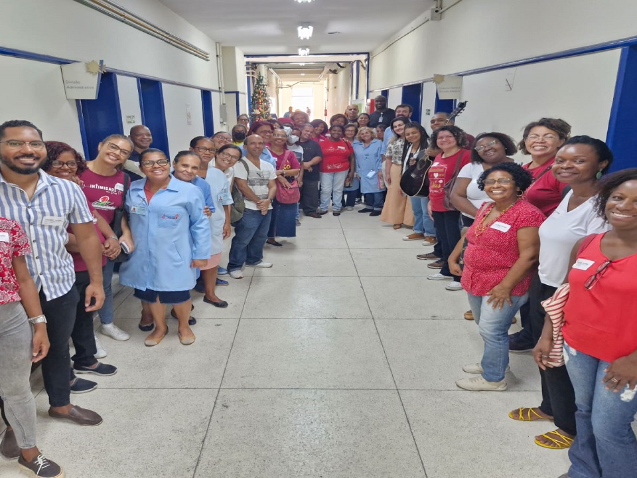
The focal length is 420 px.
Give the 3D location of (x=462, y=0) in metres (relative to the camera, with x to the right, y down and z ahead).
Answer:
(1.89, -3.17, 5.80)

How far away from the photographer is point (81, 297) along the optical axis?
2.50 meters

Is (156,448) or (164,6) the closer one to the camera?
(156,448)

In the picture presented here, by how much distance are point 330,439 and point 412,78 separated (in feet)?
24.0

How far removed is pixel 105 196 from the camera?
2.72 m

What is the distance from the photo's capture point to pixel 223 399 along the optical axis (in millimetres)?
2491

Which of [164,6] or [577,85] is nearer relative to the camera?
[577,85]

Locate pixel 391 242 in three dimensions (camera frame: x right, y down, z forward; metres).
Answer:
(0.92, 0.05, 5.51)

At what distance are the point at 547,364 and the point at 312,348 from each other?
60.1 inches

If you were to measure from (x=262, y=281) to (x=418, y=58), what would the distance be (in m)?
5.58

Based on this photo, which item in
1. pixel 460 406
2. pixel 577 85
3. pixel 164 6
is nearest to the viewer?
pixel 460 406

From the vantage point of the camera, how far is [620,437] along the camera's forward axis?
1.71m

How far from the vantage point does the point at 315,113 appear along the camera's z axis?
36.3m

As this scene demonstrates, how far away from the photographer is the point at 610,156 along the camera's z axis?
2.14 meters

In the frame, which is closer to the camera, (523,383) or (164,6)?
(523,383)

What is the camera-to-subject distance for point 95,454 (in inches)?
81.1

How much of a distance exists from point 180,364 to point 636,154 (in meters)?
3.25

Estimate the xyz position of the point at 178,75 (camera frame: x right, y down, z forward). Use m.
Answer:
(-2.32, -2.69, 6.83)

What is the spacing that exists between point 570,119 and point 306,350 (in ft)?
8.62

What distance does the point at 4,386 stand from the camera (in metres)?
1.77

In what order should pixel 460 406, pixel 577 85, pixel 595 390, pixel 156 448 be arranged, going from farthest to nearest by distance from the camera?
1. pixel 577 85
2. pixel 460 406
3. pixel 156 448
4. pixel 595 390

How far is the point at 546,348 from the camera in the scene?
197cm

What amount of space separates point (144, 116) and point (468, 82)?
4088mm
